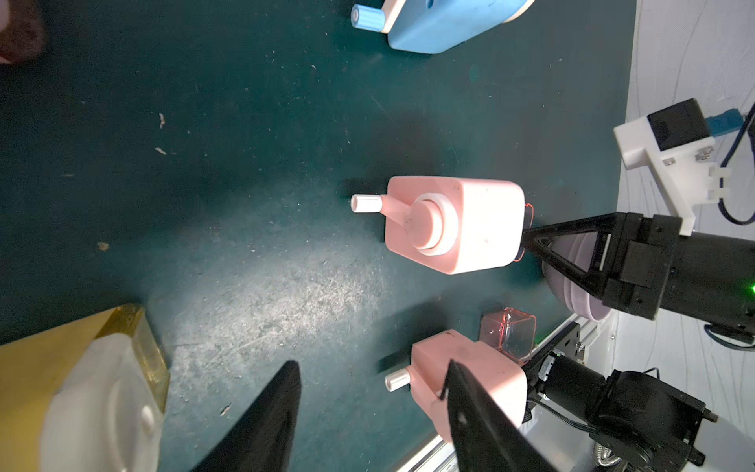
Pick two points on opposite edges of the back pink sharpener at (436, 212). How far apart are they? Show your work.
Actual span ~ 5.2 cm
Edge pixels: (433, 268), (439, 177)
Apparent span = sqrt((439 - 433)**2 + (268 - 177)**2) = 91 px
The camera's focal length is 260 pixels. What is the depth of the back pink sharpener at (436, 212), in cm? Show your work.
Distance from the camera = focal length * actual span / apparent span = 260 * 5.2 / 91 = 14.9 cm
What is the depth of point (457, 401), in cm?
8.5
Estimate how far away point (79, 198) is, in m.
0.119
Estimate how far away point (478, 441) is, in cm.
7.2
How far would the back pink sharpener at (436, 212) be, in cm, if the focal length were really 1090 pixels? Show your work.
Distance from the camera = focal length * actual span / apparent span = 1090 * 5.2 / 91 = 62.3 cm
